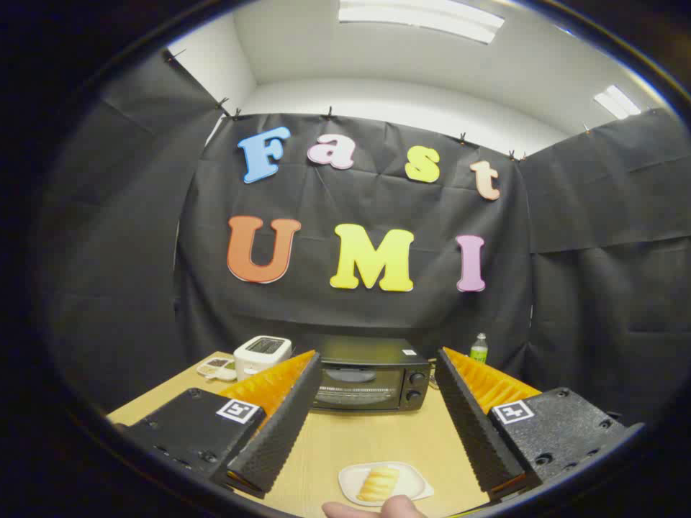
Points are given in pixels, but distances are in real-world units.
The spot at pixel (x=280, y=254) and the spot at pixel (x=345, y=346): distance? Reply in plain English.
Straight line: 529 millimeters.
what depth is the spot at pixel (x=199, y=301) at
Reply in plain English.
Roughly 875 millimeters from the viewpoint.
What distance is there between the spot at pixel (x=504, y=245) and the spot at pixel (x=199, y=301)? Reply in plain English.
Best guess: 1506 millimeters.
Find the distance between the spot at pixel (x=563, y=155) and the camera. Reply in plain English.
The camera is 778 millimeters from the spot at pixel (x=563, y=155).
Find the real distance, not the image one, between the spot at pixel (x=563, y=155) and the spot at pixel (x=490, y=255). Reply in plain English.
Estimated: 909 millimeters.
